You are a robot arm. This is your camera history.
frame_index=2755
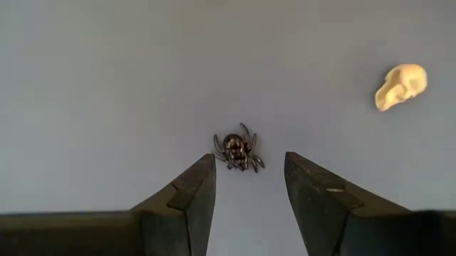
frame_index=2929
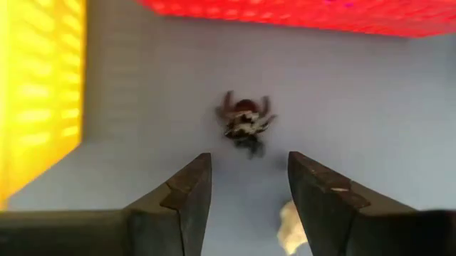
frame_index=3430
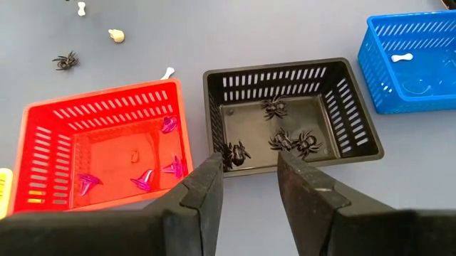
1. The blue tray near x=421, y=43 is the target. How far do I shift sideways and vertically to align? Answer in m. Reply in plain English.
0.242 m to the right and 0.056 m up should do it.
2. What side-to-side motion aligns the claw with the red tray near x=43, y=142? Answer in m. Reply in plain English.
Approximately 0.194 m to the left.
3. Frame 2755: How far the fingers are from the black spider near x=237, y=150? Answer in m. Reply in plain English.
It measures 0.027 m.
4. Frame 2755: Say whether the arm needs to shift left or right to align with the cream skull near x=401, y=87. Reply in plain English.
right
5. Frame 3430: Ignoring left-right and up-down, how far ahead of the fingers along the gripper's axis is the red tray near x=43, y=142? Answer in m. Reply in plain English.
0.113 m forward.
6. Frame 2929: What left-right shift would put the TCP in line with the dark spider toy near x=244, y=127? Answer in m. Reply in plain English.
Something like 0.002 m to the left.
